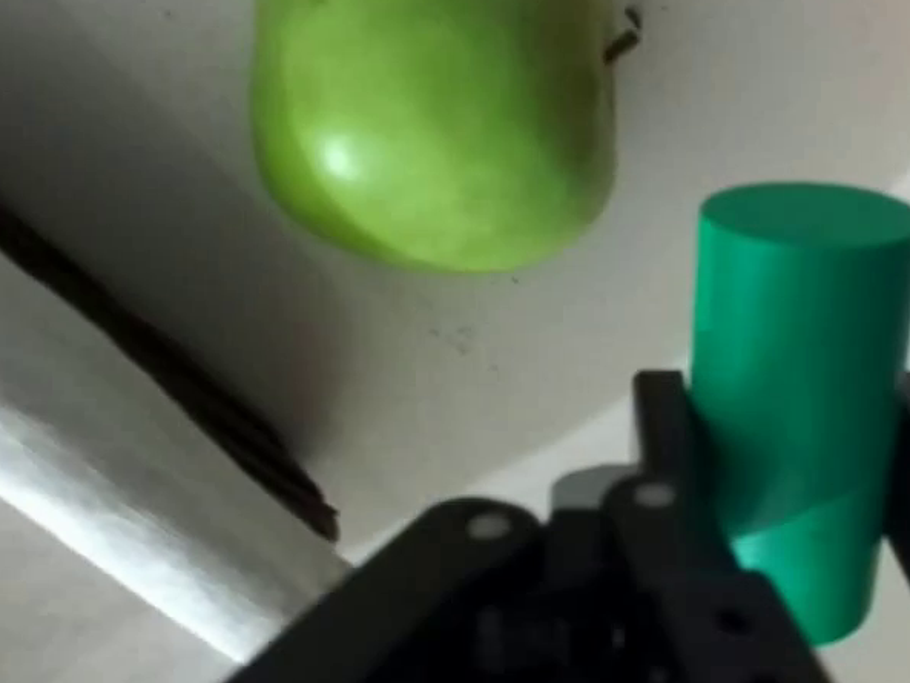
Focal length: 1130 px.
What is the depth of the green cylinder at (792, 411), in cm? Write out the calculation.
Real span ≈ 2.8 cm
Endpoints: (690, 399), (894, 423)
Span in the image = √((894 − 690)² + (423 − 399)²) = 205 px
Depth = focal length × real span ÷ span in the image = 1130 × 2.8 ÷ 205 = 15.4 cm
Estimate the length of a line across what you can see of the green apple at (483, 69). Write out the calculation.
Real span ≈ 6.7 cm
Endpoints: (252, 55), (613, 77)
Span in the image = √((613 − 252)² + (77 − 55)²) = 362 px
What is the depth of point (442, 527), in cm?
12.0
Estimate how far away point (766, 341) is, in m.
0.15
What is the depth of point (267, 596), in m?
0.19
